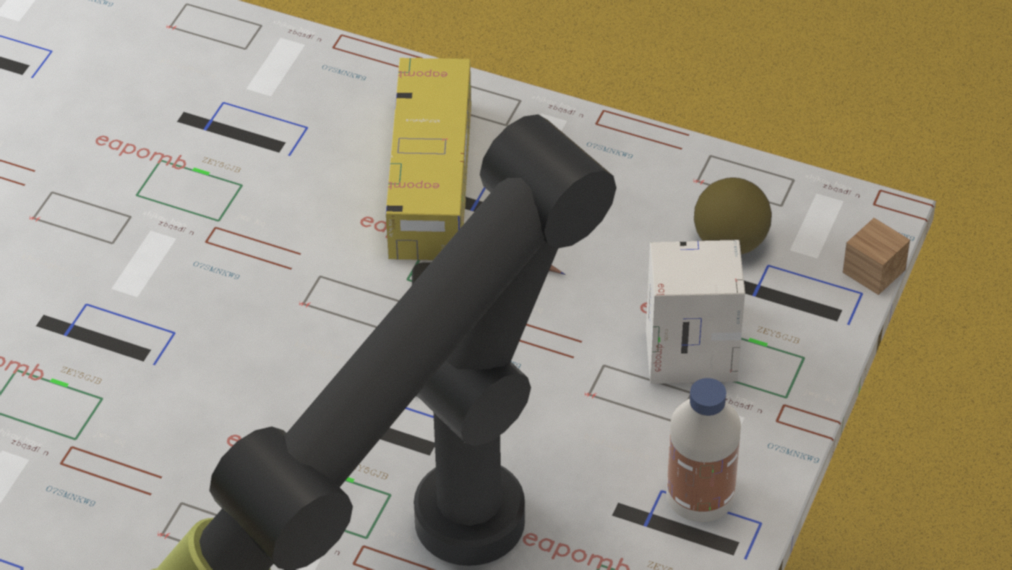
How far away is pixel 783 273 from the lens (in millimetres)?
2577

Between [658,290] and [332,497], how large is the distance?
19.80 inches

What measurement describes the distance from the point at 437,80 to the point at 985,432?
3.524 ft

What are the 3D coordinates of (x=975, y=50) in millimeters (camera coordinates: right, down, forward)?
(654, -327, 3862)

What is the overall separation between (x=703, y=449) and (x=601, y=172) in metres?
0.313

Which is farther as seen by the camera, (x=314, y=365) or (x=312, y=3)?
(x=312, y=3)

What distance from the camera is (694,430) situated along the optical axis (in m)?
2.312

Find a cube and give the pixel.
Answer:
(876, 256)

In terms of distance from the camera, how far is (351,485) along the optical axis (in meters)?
2.418

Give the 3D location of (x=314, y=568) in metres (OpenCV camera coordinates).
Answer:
(-0.163, 0.241, 2.361)

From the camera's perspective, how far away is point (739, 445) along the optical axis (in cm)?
234.5

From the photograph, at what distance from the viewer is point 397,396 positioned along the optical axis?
6.716 feet

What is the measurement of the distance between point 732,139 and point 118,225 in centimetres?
132.1

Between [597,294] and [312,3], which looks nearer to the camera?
[597,294]

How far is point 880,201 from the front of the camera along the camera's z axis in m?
2.635

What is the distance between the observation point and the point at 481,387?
2.196 metres

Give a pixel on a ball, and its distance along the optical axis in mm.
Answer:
(733, 213), 2539 mm

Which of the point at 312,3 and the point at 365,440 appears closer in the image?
the point at 365,440

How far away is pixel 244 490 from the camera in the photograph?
6.565 ft
